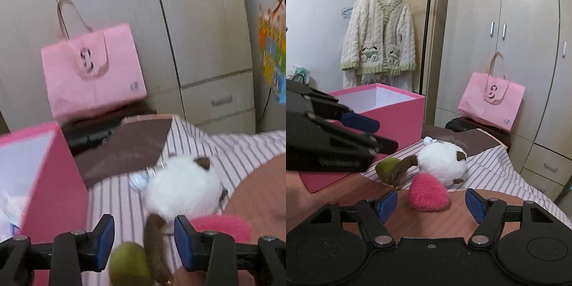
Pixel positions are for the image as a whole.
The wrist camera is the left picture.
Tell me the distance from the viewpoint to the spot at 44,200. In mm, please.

It's roughly 204mm from the lens.

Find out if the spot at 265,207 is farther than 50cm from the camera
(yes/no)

No.

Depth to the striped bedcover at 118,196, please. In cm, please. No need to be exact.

The depth is 33cm.

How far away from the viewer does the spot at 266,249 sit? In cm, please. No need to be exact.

Maybe 8cm.

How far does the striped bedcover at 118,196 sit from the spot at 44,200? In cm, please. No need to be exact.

Estimated: 14cm.

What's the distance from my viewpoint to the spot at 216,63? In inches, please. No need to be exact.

It's 40in away.

